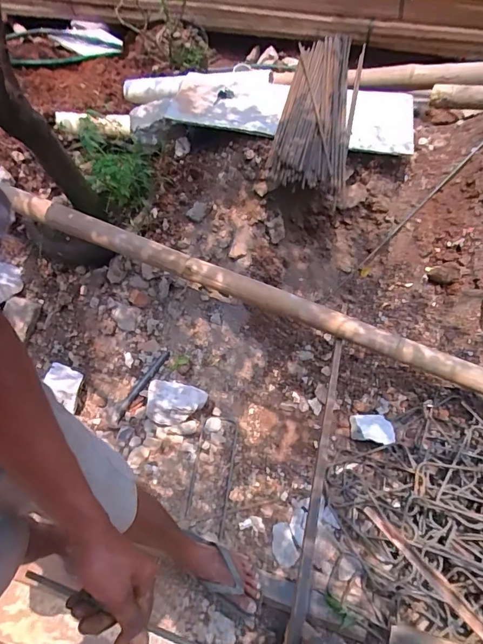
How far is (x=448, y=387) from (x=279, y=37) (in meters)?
2.03

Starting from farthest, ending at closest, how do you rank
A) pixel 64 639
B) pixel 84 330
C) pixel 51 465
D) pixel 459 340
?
pixel 84 330 → pixel 459 340 → pixel 64 639 → pixel 51 465

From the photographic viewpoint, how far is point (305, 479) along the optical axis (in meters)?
1.27

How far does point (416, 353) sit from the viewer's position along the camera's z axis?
1.16 metres

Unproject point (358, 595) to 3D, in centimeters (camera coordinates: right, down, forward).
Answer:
(30.5, 71.3, 111.6)

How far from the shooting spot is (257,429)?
1.35 m

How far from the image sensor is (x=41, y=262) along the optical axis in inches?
61.00

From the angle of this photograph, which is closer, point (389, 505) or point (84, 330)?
point (389, 505)

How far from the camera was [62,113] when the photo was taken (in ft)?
5.46

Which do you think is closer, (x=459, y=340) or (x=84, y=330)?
(x=459, y=340)

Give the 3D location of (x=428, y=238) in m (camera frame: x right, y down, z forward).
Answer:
(0.608, -0.271, 1.388)

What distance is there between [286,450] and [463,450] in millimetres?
510

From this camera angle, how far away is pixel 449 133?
1454mm

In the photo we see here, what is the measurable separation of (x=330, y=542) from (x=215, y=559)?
0.32m

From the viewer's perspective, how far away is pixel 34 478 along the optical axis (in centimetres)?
42.4

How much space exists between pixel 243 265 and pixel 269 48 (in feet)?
5.25

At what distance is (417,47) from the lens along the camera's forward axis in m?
2.29

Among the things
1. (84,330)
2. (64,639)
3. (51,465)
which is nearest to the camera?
(51,465)

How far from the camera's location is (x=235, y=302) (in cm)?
138.0

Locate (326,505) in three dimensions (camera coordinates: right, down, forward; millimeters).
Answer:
(243, 529, 1229)

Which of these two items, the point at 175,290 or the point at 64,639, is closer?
the point at 64,639

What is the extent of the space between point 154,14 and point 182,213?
1.42 m

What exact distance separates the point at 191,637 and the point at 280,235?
1.14m
